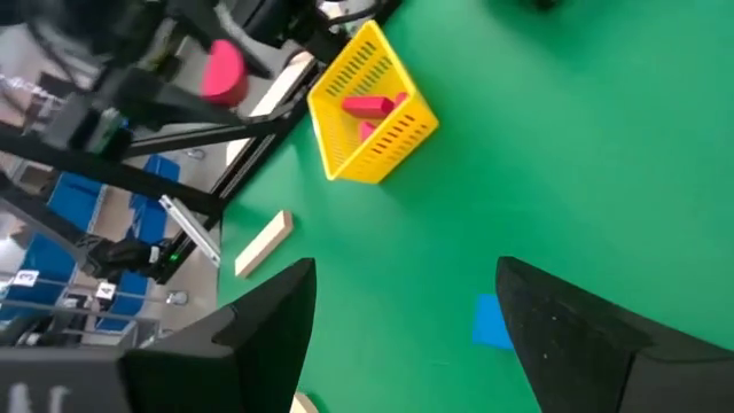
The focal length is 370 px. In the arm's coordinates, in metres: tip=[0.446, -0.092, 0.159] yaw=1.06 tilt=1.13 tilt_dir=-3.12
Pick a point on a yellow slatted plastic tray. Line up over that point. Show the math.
Yellow slatted plastic tray: at (365, 73)
Spot straight below the gripper: (601, 344)
Error right in the image ~ -0.145 m
Error up in the image ~ 0.308 m
Image right, in the arm's axes = (cos(yaw), sin(yaw)) = (cos(1.06), sin(1.06)) = (0.489, 0.872)
Image up, in the arm's axes = (-sin(yaw), cos(yaw)) = (-0.872, 0.489)
Move = error right * image right + error up * image up = -0.145 * (0.489, 0.872) + 0.308 * (-0.872, 0.489) = (-0.339, 0.024) m
New position = tip + move = (0.446, -0.092) + (-0.339, 0.024) = (0.107, -0.068) m
Length of the move = sqrt((-0.339)**2 + 0.024**2) = 0.340 m
Lined up to begin with (within 0.02 m)? 0.340 >= 0.02, so no
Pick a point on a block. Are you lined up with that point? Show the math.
Block: at (276, 231)
Spot straight below the gripper: (601, 344)
Error right in the image ~ -0.327 m
Error up in the image ~ 0.180 m
Image right, in the arm's axes = (cos(yaw), sin(yaw)) = (cos(1.06), sin(1.06)) = (0.489, 0.872)
Image up, in the arm's axes = (-sin(yaw), cos(yaw)) = (-0.872, 0.489)
Move = error right * image right + error up * image up = -0.327 * (0.489, 0.872) + 0.180 * (-0.872, 0.489) = (-0.317, -0.197) m
New position = tip + move = (0.446, -0.092) + (-0.317, -0.197) = (0.129, -0.289) m
Length of the move = sqrt((-0.317)**2 + (-0.197)**2) = 0.373 m
Lined up (within 0.02 m)? 0.373 >= 0.02, so no
